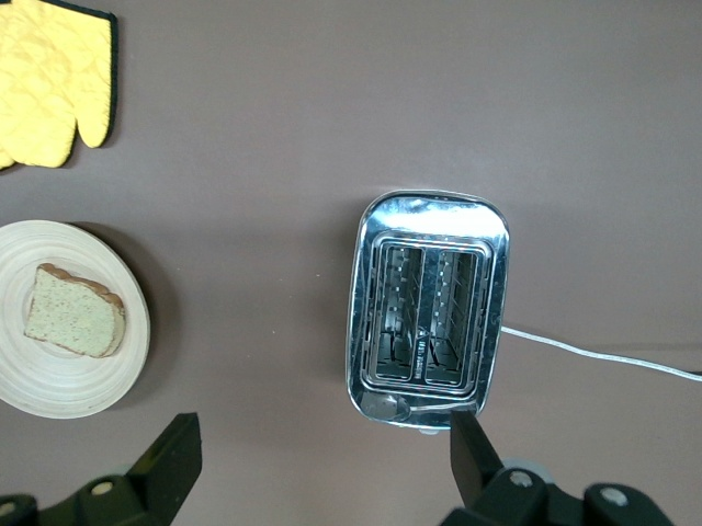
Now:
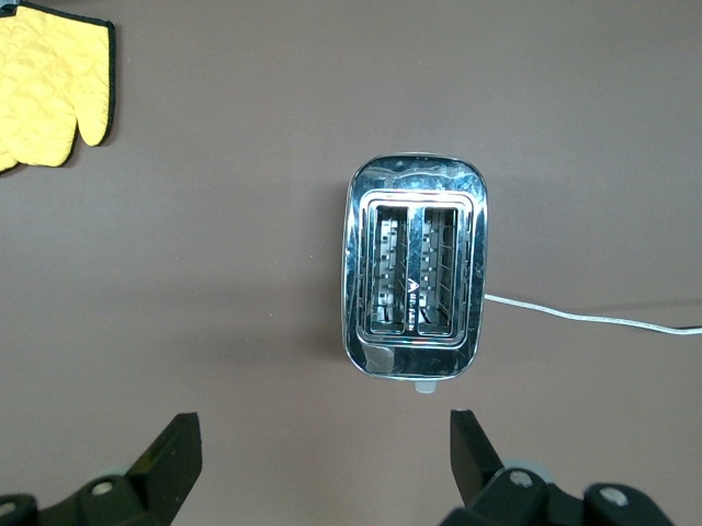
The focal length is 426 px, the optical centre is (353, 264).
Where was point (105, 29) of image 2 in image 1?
[107, 22]
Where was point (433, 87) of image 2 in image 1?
[458, 102]
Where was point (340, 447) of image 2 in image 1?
[338, 468]
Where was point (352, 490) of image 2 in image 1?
[348, 510]
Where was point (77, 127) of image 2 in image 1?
[76, 127]
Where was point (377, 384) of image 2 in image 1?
hidden
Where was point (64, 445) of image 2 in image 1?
[62, 447]
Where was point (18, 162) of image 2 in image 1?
[14, 162]
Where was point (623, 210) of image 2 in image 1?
[653, 246]
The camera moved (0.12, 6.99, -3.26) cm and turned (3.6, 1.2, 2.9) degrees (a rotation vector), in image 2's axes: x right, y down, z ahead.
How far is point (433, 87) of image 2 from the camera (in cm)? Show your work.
Match in image 1: (458, 102)
Lens distortion: small
With the camera's turn undone = (458, 102) rotated by (-3.6, -1.2, -2.9) degrees = (439, 128)
Disparity in y = 128 - 87 = 41 px
Pixels from centre = 128 - 264 = -136 px
Depth = (focal length · move down - pixels from centre · move ahead) / disparity = (426 · 6.99 - (-136) · (-3.26)) / 41 = (2977.74 - 443.36) / 41 = 2534.38 / 41 = 61.8 cm
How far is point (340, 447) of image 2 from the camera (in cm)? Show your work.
Match in image 1: (338, 468)
Lens distortion: small
With the camera's turn undone = (338, 468) rotated by (-3.6, -1.2, -2.9) degrees = (340, 503)
Disparity in y = 503 - 447 = 56 px
Pixels from centre = 503 - 264 = 239 px
Depth = (focal length · move down - pixels from centre · move ahead) / disparity = (426 · 6.99 - 239 · (-3.26)) / 56 = (2977.74 - (-779.14)) / 56 = 3756.88 / 56 = 67.1 cm
